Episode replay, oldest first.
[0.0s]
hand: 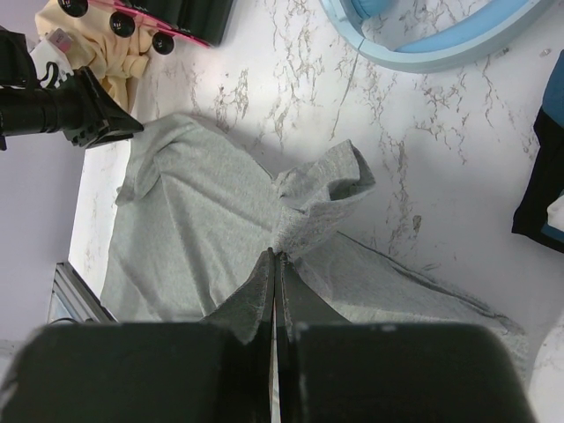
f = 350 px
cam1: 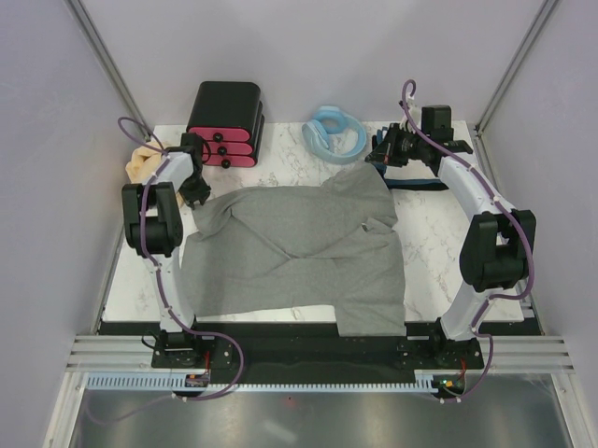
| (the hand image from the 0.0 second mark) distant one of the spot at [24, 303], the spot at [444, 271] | The spot at [24, 303]. |
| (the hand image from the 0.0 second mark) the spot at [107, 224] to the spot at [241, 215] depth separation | 23.4 cm. |
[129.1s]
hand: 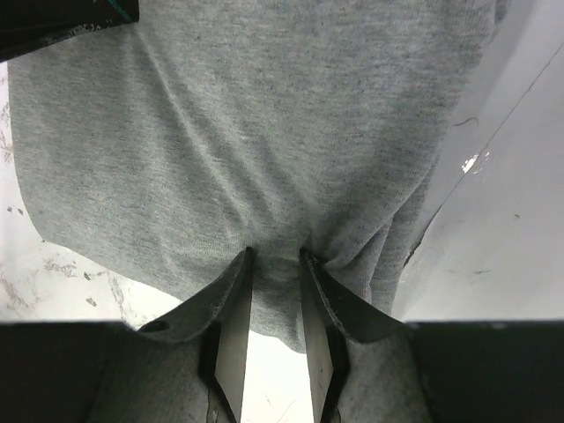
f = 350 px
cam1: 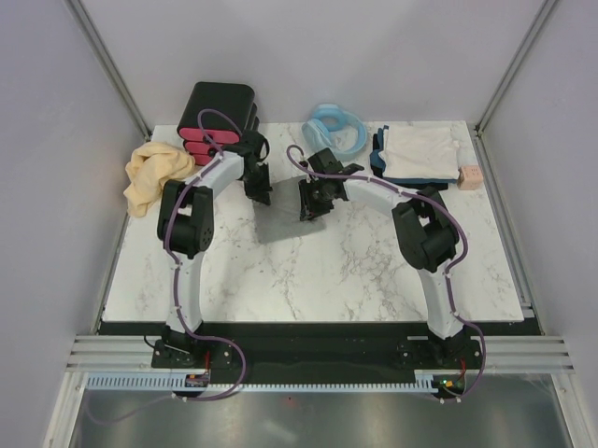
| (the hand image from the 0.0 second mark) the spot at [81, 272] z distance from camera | 74.8 cm. |
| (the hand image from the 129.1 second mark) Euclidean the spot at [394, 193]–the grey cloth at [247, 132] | 6.1 cm. |
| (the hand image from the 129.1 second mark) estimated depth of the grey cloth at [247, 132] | 13.7 cm. |
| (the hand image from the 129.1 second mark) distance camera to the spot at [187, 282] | 17.0 cm. |
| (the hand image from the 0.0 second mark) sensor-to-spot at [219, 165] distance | 45.8 cm. |
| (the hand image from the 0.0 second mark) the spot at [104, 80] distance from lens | 57.6 cm. |
